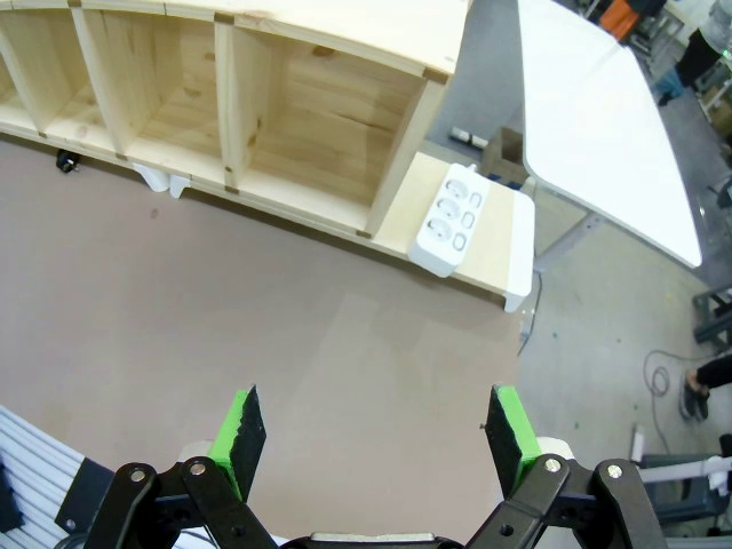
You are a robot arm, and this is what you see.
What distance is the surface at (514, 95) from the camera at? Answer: 2448 mm
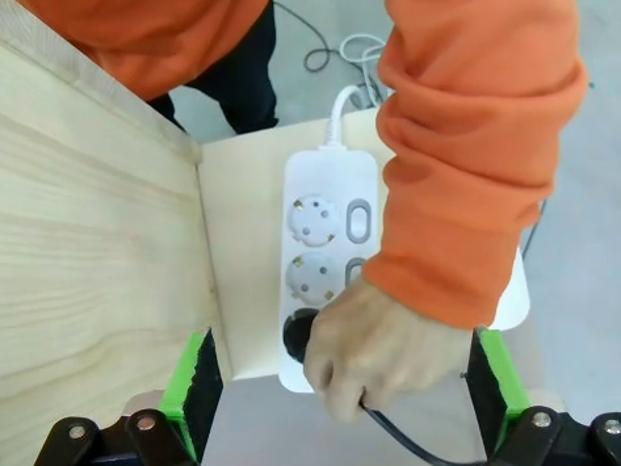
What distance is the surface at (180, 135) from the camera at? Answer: 346 mm
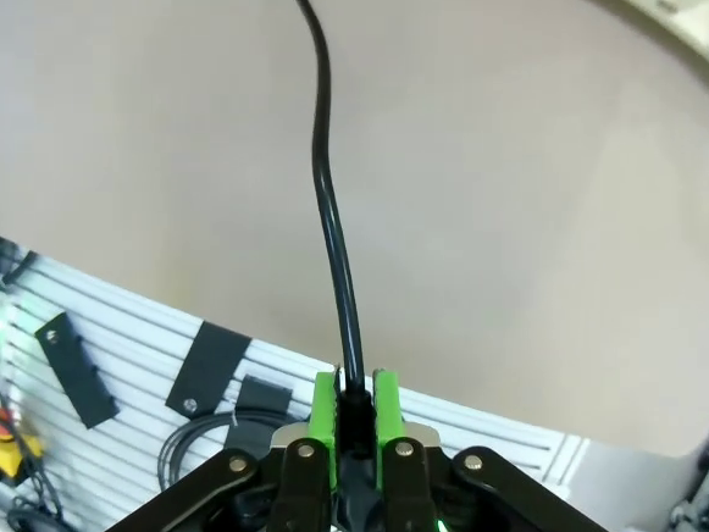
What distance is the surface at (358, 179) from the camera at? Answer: 341 mm
